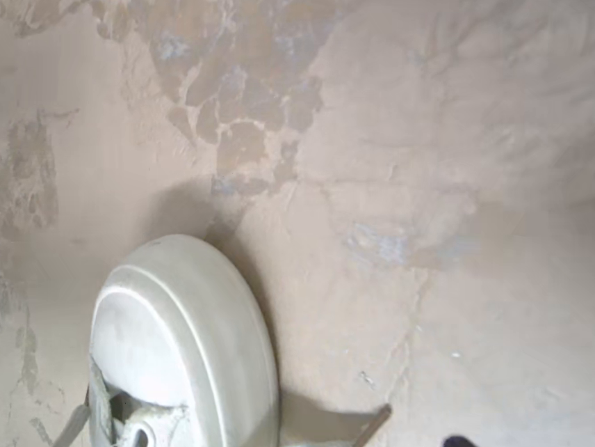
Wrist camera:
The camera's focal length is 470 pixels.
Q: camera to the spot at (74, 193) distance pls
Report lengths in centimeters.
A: Approximately 28.8 cm
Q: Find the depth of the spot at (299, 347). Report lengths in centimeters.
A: Approximately 19.9 cm
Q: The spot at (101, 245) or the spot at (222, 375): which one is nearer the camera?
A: The spot at (222, 375)
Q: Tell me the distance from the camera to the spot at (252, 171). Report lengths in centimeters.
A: Approximately 20.0 cm
